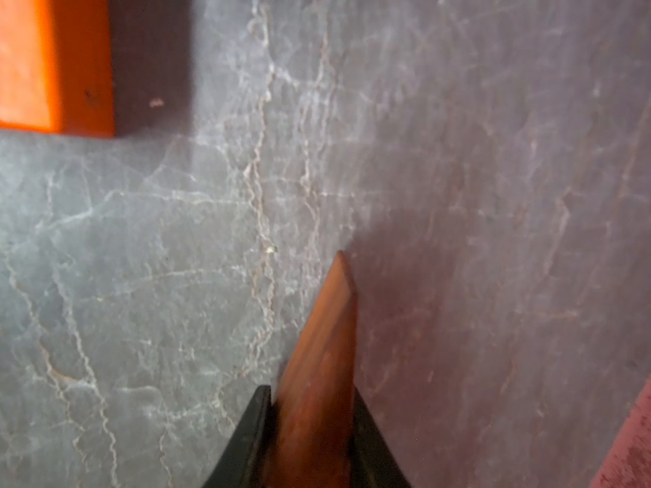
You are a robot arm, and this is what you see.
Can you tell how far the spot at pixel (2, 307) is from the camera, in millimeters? 70 mm.
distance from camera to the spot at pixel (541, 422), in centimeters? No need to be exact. 21 cm.
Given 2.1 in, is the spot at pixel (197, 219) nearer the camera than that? No.
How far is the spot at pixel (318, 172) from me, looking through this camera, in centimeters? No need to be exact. 10 cm.
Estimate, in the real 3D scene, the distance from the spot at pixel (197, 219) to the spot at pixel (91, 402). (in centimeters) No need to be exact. 7 cm.
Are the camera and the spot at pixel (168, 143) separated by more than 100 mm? No.
